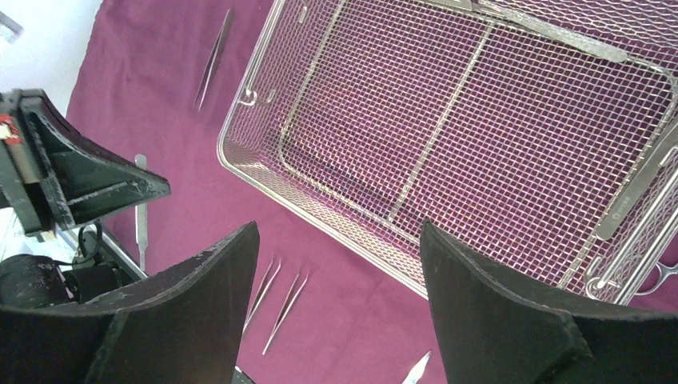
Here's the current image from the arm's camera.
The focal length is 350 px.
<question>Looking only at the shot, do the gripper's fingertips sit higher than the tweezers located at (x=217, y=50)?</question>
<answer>no</answer>
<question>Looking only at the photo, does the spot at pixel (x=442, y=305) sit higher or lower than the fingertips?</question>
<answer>lower</answer>
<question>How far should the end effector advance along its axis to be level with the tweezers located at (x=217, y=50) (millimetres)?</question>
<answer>336</answer>
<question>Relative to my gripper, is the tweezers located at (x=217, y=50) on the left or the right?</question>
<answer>left</answer>
